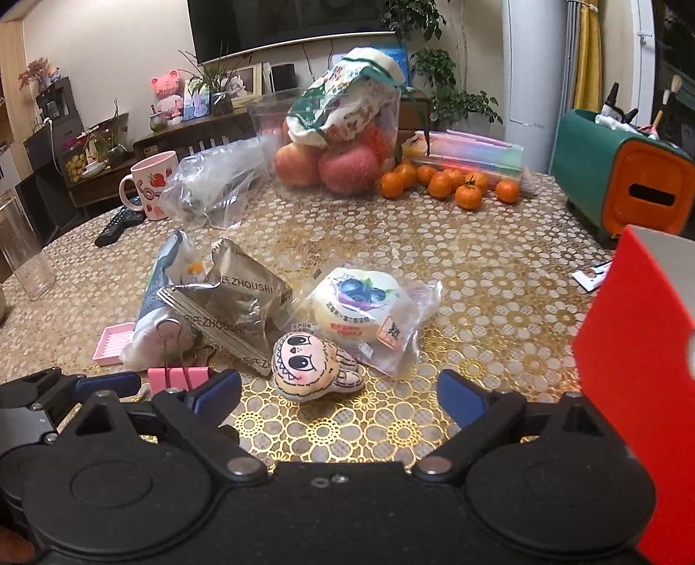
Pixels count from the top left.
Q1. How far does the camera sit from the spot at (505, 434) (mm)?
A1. 70 millimeters.

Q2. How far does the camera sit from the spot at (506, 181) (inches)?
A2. 15.0 inches.

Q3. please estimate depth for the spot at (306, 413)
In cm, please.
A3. 19.6 centimeters.

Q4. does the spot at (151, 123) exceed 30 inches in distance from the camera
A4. Yep.

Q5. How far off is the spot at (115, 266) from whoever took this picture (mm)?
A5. 371 millimeters.

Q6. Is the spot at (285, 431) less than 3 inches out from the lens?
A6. Nope.

